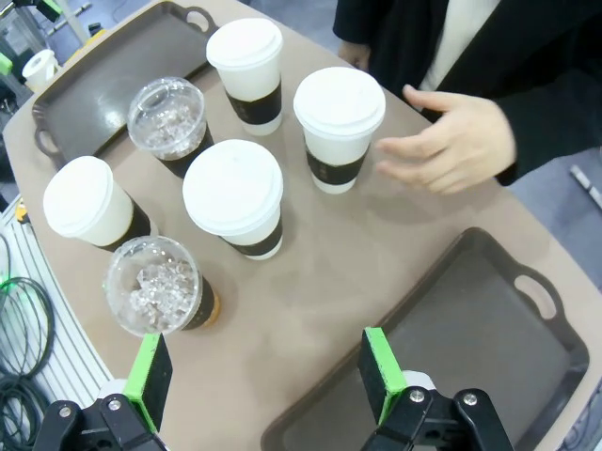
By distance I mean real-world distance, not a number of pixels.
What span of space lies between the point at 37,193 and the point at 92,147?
142mm

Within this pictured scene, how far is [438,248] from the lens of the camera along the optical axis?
1.400 feet

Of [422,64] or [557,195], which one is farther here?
[557,195]

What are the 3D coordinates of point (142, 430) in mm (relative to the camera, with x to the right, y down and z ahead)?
(-41, 50, 70)

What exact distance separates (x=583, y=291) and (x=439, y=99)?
0.38 metres

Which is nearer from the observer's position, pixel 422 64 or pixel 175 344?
pixel 175 344

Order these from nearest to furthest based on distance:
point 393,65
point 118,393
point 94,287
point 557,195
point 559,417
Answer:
point 118,393
point 559,417
point 94,287
point 393,65
point 557,195

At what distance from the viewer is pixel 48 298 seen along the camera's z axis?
569 mm

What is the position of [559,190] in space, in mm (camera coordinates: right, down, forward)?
(1404, -243, 1472)

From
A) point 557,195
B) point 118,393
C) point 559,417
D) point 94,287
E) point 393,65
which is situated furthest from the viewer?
point 557,195

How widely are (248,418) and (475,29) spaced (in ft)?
1.95

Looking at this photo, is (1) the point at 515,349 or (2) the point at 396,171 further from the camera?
(1) the point at 515,349

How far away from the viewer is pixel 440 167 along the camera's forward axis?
0.31m

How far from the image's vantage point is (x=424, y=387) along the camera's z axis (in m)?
0.10

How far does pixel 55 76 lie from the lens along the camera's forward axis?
1.793 feet

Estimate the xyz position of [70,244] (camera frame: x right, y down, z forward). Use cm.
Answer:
(-36.5, 1.6, 45.0)

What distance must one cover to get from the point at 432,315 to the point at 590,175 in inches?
77.31

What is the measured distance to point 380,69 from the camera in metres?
0.56

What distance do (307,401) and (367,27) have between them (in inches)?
23.59

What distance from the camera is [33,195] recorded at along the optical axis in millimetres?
484

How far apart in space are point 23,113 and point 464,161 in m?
0.86

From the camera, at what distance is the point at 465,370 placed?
1.223ft

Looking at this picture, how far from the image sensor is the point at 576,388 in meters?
0.32
